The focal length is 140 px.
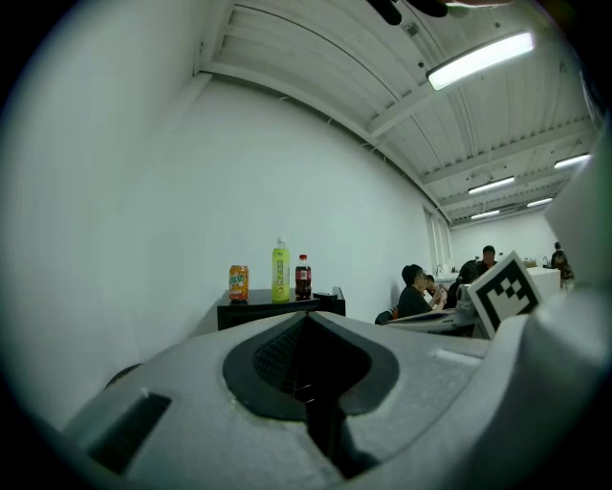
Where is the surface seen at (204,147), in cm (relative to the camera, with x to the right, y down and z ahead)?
(-65.3, -60.1, 70.7)

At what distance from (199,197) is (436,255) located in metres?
5.012

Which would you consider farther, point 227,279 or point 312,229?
point 312,229

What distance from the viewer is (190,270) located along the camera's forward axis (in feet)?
2.015

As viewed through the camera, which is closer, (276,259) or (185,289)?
(276,259)

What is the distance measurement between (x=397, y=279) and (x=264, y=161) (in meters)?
1.911

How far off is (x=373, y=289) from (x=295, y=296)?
1.087m

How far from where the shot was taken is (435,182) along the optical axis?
2291 mm

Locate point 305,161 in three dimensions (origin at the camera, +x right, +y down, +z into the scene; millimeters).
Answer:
(-12, -677, 1114)

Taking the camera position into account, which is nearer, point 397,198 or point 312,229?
point 312,229

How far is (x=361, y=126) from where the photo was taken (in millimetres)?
1445

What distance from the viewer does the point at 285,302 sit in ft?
1.453

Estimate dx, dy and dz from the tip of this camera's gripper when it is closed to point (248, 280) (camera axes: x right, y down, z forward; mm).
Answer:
(-206, 77, 348)

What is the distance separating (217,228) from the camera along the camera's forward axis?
71.7 centimetres

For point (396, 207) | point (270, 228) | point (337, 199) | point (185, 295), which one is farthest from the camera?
point (396, 207)

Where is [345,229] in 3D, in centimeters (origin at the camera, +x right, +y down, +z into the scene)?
(33.7, -11.4, 122.9)

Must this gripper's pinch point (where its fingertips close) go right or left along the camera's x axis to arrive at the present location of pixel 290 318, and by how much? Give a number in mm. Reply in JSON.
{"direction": "left", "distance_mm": 20}

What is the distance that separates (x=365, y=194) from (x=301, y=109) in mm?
1167

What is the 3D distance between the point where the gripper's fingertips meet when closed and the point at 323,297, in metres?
0.417

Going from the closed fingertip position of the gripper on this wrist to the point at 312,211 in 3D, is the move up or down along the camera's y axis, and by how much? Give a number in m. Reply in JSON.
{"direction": "up", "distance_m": 0.288}

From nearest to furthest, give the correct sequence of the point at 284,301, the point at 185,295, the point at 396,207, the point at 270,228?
the point at 284,301
the point at 185,295
the point at 270,228
the point at 396,207

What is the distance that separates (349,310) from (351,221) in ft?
2.573

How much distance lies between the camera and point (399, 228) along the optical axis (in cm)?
182.6

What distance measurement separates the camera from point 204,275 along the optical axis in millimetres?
647

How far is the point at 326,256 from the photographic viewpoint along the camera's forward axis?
107.5cm

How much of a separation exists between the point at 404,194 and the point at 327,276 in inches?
87.51

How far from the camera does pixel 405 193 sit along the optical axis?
2235 mm
